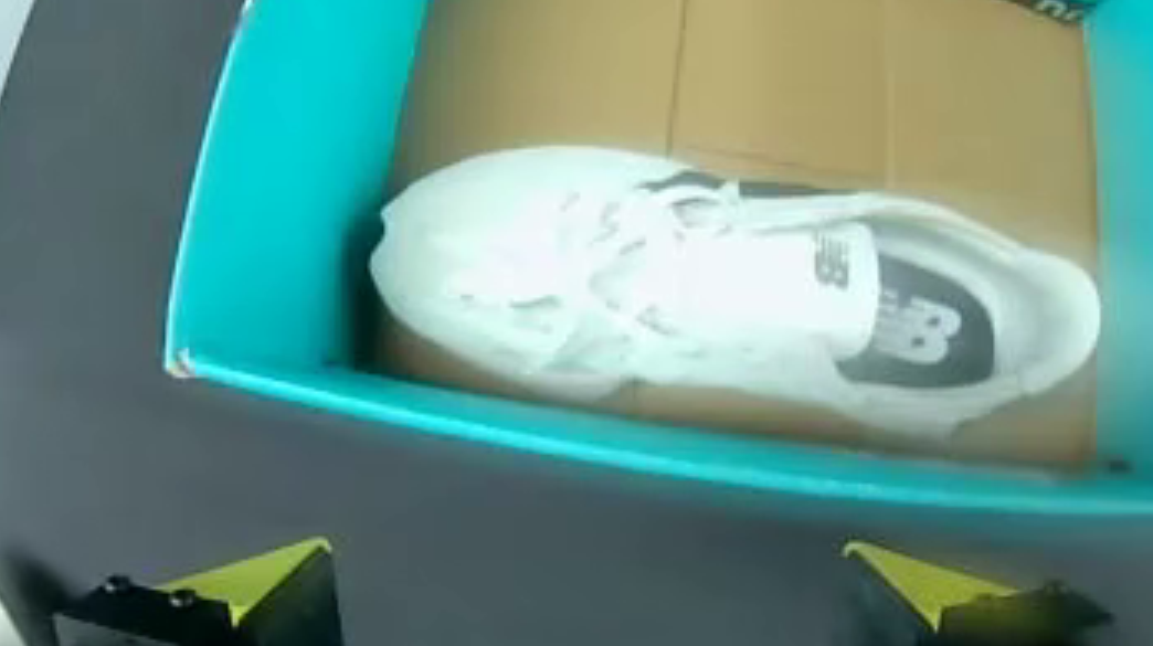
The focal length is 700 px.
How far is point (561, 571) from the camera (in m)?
0.32
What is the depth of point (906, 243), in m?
0.27
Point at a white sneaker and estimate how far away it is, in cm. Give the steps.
Position in the image: (578, 269)
Edge pixels: (726, 385), (746, 184)
Apparent span = sqrt((746 - 726)**2 + (385 - 184)**2) = 202 px
Physical span ~ 7.2 cm
Depth = focal length * physical span / apparent span = 700 * 7.2 / 202 = 25.0 cm
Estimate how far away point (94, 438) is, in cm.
33.5
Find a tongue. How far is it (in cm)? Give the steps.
Position in the image: (806, 279)
Edge pixels: (654, 291), (879, 291)
Apparent span = 879 - 654 = 225 px
Physical span ~ 7.6 cm
Depth = focal length * physical span / apparent span = 700 * 7.6 / 225 = 23.6 cm
